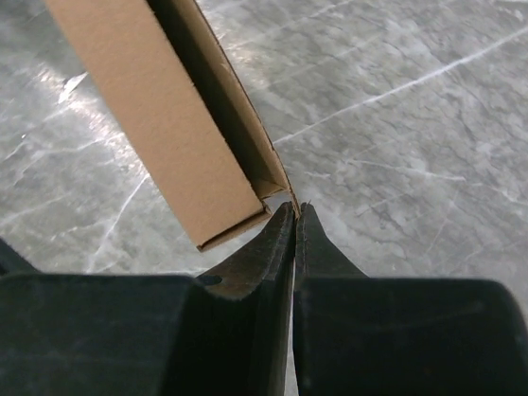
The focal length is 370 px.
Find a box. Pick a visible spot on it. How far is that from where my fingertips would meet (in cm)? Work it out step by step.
Where the fingertips would meet: at (296, 213), depth ≈ 14.9 cm
Box: at (120, 2), depth ≈ 12.8 cm
Forward = object depth - fingertip depth = 12.8 - 14.9 = -2.1 cm
Right of the fingertips ≈ -6.1 cm
Down from the fingertips ≈ -7.6 cm
Distance = √(forward² + right² + down²) = √((-2.1)² + (-6.1)² + (-7.6)²) = 10.0 cm
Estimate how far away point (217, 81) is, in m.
0.155
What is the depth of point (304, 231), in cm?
11.1
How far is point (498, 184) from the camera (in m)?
0.291
